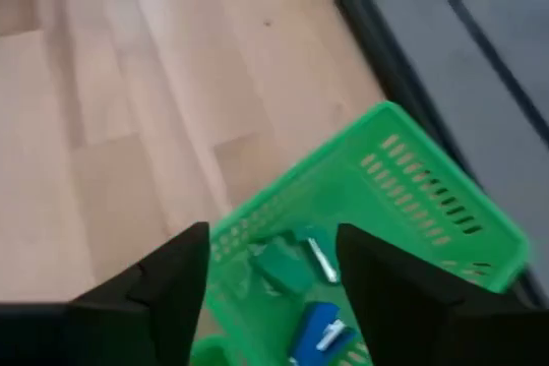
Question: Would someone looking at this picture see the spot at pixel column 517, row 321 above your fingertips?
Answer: no

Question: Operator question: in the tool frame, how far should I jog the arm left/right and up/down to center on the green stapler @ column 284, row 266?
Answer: right 12 mm, down 61 mm

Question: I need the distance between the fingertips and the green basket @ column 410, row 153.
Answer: 129 mm

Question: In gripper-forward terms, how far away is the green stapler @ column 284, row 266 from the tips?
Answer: 73 mm

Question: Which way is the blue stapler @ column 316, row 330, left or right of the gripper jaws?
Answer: right

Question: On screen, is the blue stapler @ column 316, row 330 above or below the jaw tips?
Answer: below

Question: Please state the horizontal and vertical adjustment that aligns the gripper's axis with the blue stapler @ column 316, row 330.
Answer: right 30 mm, down 90 mm

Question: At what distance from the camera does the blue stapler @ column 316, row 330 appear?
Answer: 189 mm

